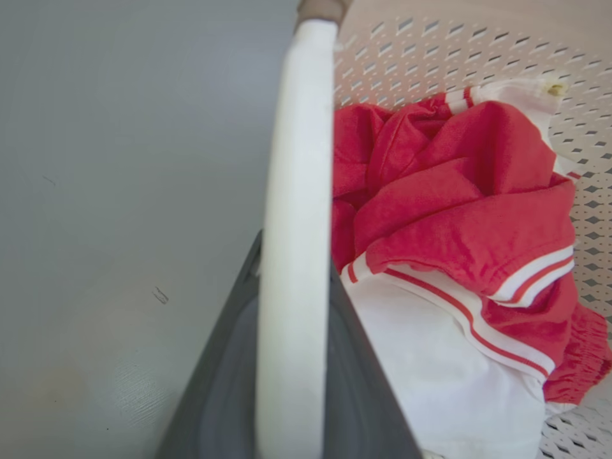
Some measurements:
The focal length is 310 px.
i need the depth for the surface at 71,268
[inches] Approx. 13.4 inches
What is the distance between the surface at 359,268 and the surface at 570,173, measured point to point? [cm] Approx. 16.5 centimetres
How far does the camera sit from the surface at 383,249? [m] Approx. 0.148 metres
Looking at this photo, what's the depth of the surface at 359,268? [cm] Approx. 15.2 centimetres
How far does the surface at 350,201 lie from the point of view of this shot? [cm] Approx. 17.5 centimetres
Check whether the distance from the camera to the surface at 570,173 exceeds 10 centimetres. Yes
